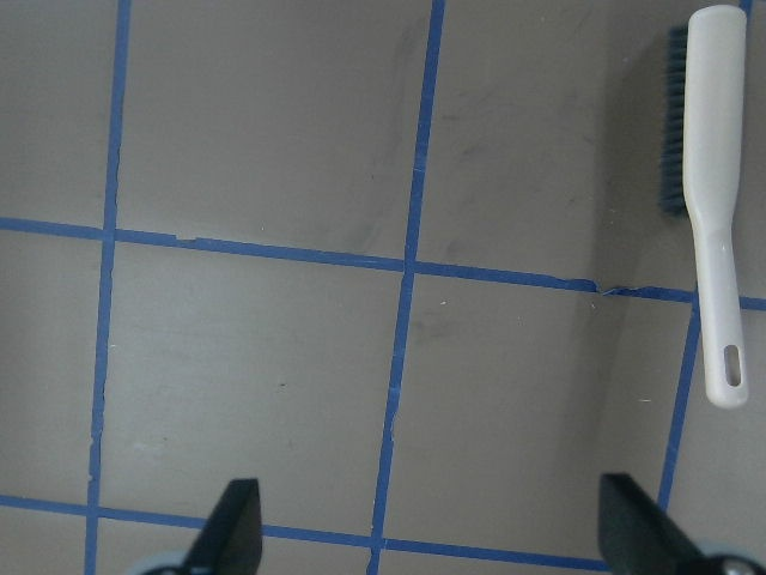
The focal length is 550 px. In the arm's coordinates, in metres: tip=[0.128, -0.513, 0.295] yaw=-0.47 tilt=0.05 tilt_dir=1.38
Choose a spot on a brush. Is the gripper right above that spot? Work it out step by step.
Brush: at (706, 50)
Where the gripper would land: (406, 340)
Error right in the picture ~ 0.210 m
Error up in the picture ~ 0.208 m
Picture right, in the arm's axes = (cos(yaw), sin(yaw)) = (cos(-0.47), sin(-0.47)) = (0.892, -0.453)
Picture up, in the arm's axes = (-sin(yaw), cos(yaw)) = (0.453, 0.892)
Move = error right * picture right + error up * picture up = 0.210 * (0.892, -0.453) + 0.208 * (0.453, 0.892) = (0.282, 0.090) m
Target = tip + move = (0.128, -0.513) + (0.282, 0.090) = (0.410, -0.423) m
Distance to move = sqrt(0.282**2 + 0.090**2) = 0.296 m
Lined up (within 0.02 m)? 0.296 >= 0.02, so no
